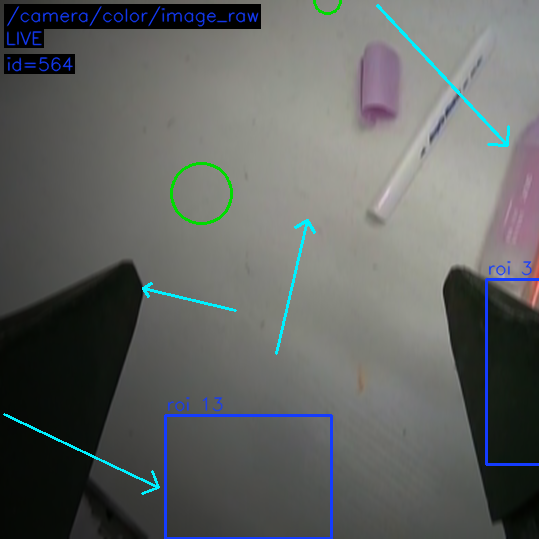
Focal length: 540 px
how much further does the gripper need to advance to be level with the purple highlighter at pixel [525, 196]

10.0 centimetres

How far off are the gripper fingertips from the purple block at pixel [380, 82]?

18.0 centimetres

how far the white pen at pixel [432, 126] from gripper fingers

17.6 centimetres

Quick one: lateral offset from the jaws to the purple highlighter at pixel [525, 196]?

right: 11.3 centimetres

